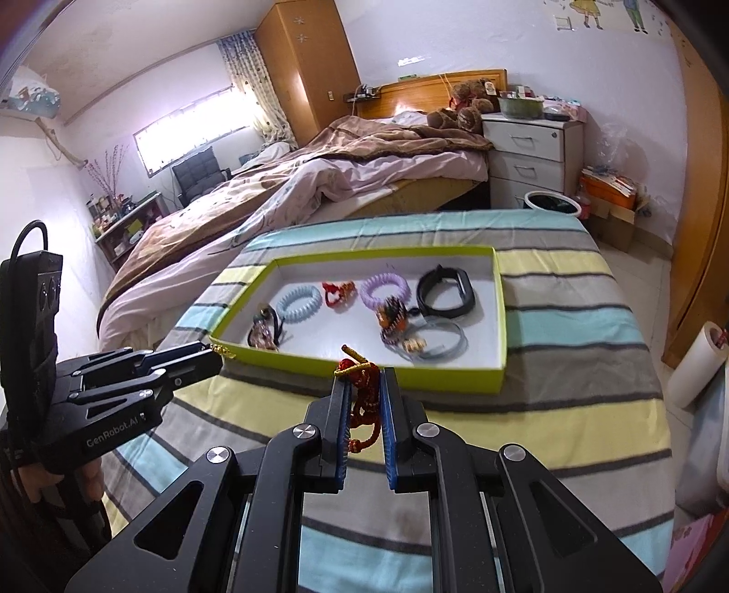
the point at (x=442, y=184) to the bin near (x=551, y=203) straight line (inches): 19
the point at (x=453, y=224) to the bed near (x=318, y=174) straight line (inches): 23
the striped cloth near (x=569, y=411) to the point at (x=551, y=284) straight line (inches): 6
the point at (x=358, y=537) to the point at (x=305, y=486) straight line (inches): 5
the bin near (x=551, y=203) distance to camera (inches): 36
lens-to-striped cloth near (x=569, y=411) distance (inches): 6
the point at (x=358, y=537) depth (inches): 5
